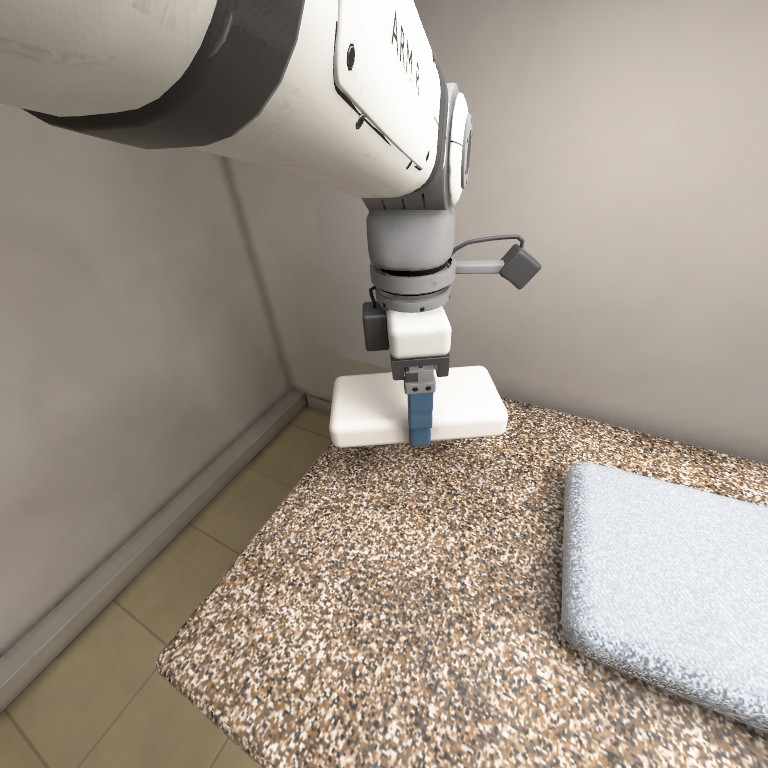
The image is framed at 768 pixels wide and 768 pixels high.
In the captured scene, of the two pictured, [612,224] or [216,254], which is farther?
[216,254]

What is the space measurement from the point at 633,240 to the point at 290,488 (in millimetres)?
1500

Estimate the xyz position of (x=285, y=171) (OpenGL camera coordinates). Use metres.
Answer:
(-0.031, 0.068, -0.108)

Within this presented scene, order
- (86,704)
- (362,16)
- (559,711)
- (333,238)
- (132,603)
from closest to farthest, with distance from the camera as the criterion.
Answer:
(362,16), (559,711), (333,238), (86,704), (132,603)

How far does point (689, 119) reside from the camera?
0.890 feet

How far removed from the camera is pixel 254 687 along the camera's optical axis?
26.6cm

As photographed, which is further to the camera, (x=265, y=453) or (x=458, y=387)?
(x=265, y=453)

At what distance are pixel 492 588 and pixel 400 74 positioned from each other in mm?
362

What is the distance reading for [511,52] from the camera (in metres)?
0.295

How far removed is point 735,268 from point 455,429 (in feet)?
0.960

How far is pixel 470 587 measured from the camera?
1.025ft

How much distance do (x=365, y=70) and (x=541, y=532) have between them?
38.8 cm

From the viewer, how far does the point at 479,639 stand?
282mm

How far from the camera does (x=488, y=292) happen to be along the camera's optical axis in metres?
0.428

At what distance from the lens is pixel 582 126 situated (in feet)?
0.990

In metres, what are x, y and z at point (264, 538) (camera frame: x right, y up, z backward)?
(-0.127, -0.164, -0.361)

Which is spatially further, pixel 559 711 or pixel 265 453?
pixel 265 453

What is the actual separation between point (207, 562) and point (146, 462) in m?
0.447

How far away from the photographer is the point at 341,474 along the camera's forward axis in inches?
16.51

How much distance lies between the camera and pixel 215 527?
140.4cm

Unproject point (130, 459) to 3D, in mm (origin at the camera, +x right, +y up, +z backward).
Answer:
(-926, -276, -1242)

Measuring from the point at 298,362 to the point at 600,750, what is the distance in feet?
5.629

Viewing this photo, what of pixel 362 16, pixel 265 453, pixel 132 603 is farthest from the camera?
pixel 265 453
